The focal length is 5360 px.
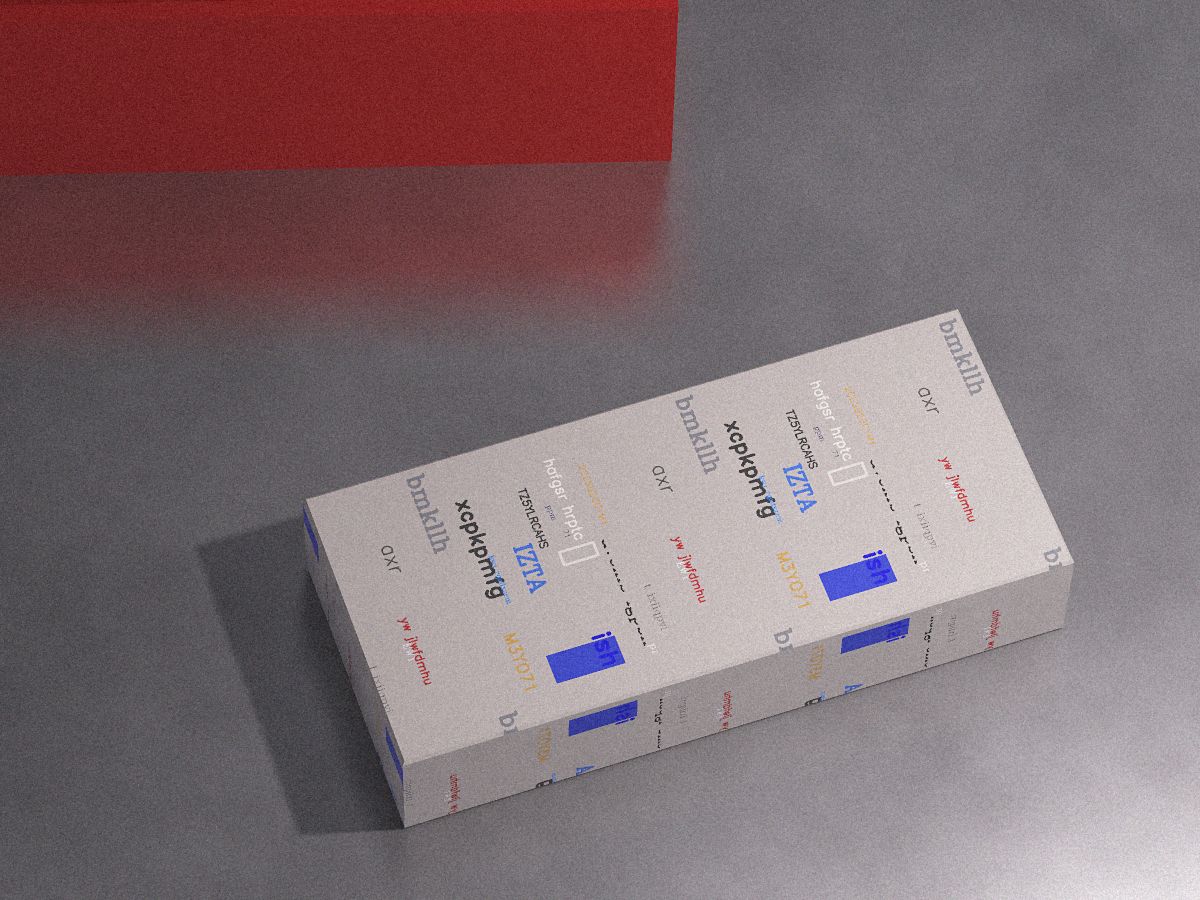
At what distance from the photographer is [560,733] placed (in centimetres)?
142.5

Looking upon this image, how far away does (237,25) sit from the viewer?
149.0cm

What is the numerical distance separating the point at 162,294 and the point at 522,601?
163 millimetres

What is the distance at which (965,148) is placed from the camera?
5.115 ft

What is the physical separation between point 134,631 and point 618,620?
13.8 cm

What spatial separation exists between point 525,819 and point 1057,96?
285mm

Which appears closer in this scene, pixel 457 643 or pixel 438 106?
pixel 457 643

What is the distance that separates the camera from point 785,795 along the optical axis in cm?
144.8

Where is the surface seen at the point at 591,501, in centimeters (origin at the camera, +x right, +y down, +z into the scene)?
(-0.2, 1.4, 145.2)

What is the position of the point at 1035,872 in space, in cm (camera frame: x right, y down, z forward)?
(11.7, 11.3, 143.7)

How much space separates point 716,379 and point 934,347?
2.41 inches

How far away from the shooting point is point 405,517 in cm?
144.8

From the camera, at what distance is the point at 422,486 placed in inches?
57.23

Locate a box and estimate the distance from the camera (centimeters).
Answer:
(684, 565), 144.2 centimeters

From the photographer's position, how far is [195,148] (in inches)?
60.67

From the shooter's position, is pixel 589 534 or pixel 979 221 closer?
pixel 589 534

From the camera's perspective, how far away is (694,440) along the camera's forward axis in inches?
57.58
